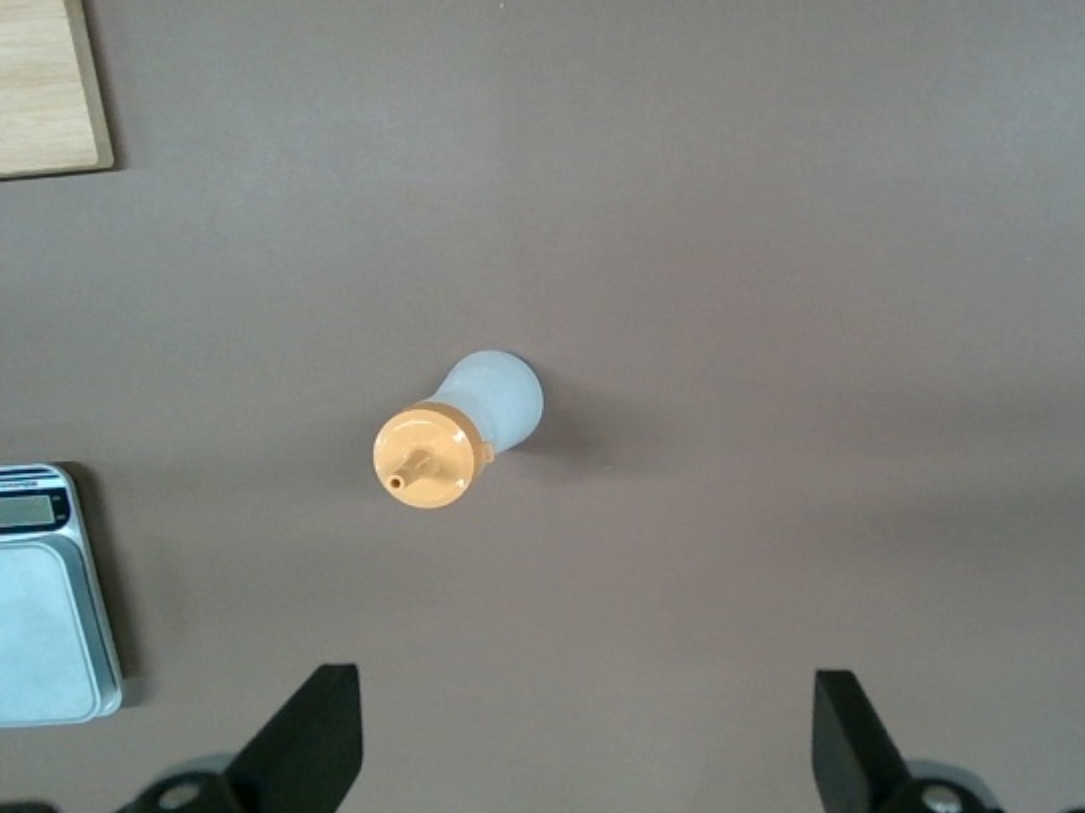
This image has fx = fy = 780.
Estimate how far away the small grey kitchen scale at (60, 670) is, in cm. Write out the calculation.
Actual size: about 19.3 cm
Edge pixels: (60, 470), (60, 722)
Size in pixels = 722 - 470 = 252 px
Distance = focal length * actual size / size in pixels = 780 * 19.3 / 252 = 59.7 cm
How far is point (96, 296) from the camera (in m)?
0.544
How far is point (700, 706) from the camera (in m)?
0.592
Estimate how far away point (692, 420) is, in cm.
54.5
